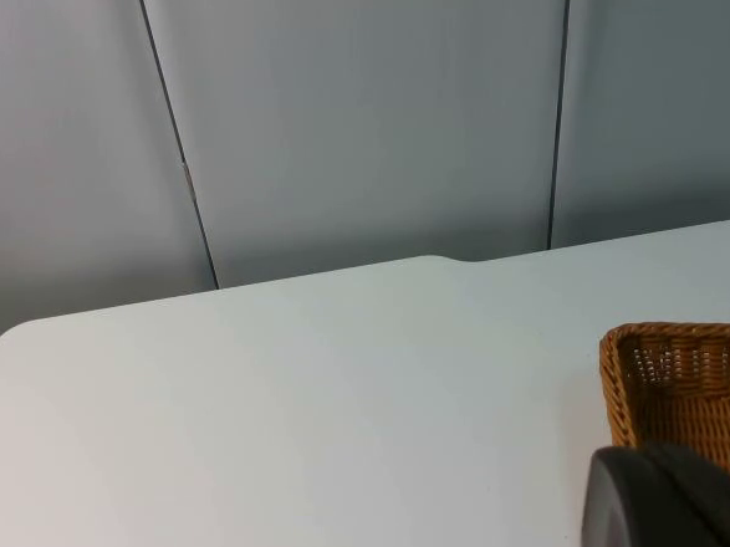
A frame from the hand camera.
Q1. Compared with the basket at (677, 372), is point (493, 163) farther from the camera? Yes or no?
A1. yes

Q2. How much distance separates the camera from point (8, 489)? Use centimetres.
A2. 63.1 centimetres

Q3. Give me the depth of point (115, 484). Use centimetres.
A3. 62.7 centimetres

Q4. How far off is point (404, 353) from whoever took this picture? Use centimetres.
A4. 73.1 centimetres

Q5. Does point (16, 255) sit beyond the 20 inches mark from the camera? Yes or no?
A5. yes

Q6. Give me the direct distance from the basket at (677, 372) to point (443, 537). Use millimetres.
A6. 248 millimetres

